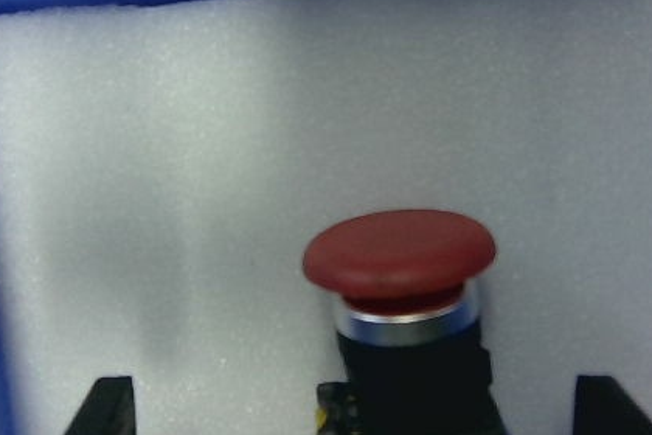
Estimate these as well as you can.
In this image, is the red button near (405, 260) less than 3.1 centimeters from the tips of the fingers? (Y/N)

N

